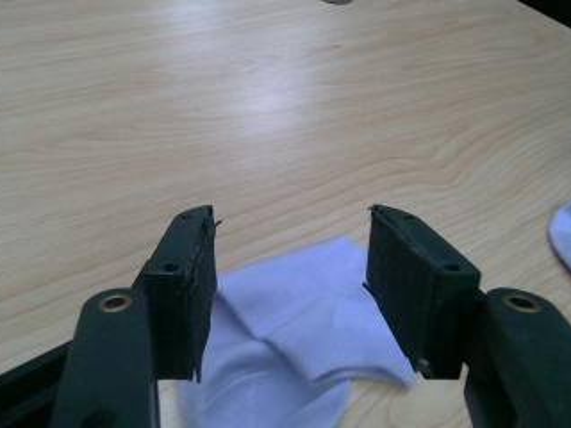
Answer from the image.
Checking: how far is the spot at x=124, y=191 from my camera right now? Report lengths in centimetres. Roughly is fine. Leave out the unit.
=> 23
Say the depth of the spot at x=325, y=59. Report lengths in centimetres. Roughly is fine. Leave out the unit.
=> 36
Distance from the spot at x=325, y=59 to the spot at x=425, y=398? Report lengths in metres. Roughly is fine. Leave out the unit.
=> 0.29
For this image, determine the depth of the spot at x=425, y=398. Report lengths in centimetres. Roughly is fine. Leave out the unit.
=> 18
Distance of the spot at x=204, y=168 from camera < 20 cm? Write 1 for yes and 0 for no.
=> 0
